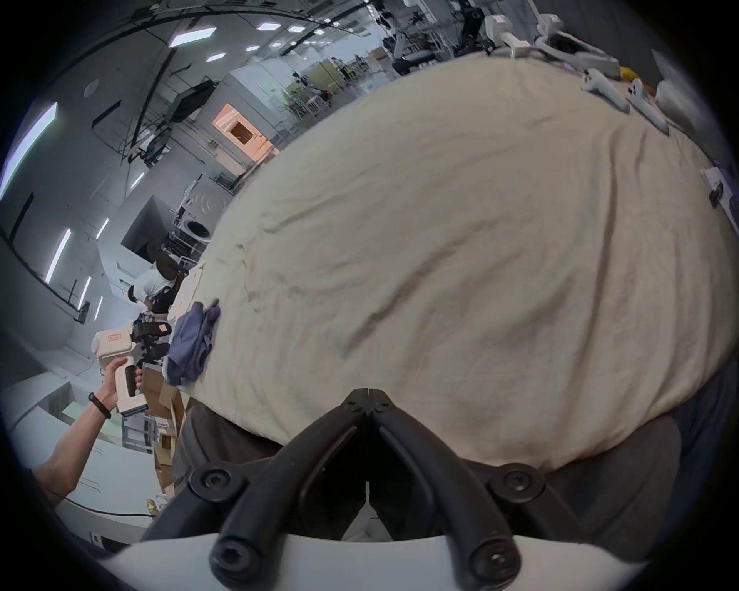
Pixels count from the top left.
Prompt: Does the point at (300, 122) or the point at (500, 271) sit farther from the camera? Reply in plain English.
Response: It's the point at (300, 122).

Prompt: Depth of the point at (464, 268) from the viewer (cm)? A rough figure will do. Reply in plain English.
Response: It's 16cm away.

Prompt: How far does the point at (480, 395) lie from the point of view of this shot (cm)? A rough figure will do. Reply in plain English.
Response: Estimated at 12cm.

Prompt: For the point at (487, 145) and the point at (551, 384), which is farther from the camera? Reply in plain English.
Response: My answer is the point at (487, 145).

